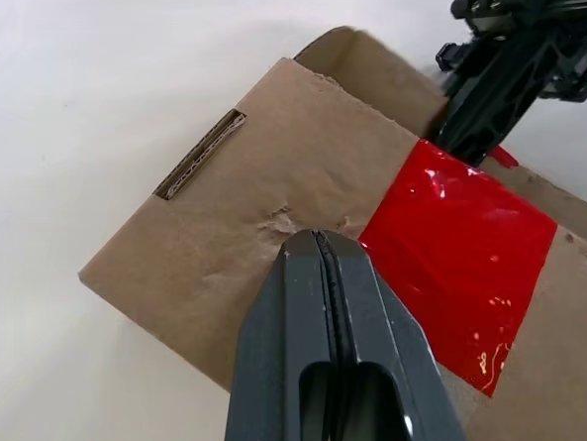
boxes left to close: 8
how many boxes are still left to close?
There are 8 boxes left to close.
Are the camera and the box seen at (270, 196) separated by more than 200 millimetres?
no
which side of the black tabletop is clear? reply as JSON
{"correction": "the tabletop is white, not black", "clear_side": "left"}
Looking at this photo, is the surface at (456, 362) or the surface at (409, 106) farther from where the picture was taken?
The farther one is the surface at (409, 106).
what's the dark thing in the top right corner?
part of another robot arm
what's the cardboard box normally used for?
packing and shipping things
